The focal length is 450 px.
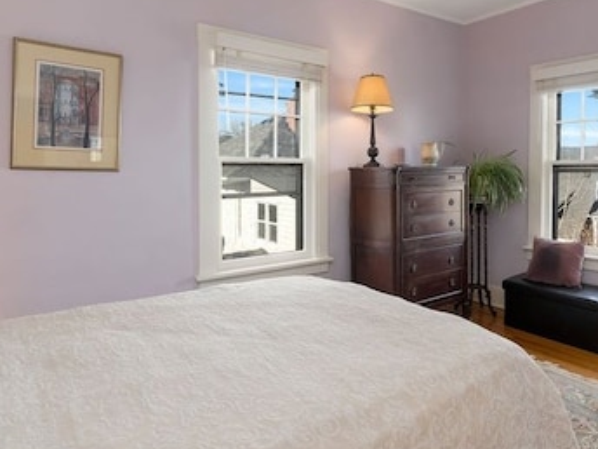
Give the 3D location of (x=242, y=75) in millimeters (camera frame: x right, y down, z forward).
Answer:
(-384, -1048, 3134)

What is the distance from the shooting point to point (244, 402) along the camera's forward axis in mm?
1120

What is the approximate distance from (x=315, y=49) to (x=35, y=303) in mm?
2401

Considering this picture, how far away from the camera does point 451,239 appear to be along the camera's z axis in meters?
3.58

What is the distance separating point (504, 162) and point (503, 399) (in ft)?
9.91

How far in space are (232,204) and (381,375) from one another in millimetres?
2155

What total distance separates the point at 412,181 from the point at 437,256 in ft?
2.10

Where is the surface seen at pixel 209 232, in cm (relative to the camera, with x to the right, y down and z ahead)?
(-56, 4, 300)

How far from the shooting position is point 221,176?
3.09 m

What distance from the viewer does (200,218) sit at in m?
2.97

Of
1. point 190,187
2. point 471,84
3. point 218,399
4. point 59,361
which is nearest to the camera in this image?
point 218,399

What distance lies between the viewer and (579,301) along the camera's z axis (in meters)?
3.18

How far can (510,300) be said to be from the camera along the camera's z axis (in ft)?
12.1

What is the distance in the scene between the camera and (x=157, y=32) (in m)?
2.71

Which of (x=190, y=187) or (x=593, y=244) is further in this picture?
(x=593, y=244)

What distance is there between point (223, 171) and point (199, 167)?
246mm

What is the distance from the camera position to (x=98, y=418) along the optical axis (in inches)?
42.2

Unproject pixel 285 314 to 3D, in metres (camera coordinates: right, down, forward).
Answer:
(-0.04, 0.33, 1.77)

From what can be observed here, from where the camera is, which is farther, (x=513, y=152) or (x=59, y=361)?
(x=513, y=152)

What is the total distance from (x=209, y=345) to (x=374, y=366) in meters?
0.53

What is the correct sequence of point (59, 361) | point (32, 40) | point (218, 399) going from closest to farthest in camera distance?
point (218, 399), point (59, 361), point (32, 40)

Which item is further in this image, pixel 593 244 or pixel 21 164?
pixel 593 244

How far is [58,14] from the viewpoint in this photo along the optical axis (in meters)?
2.43
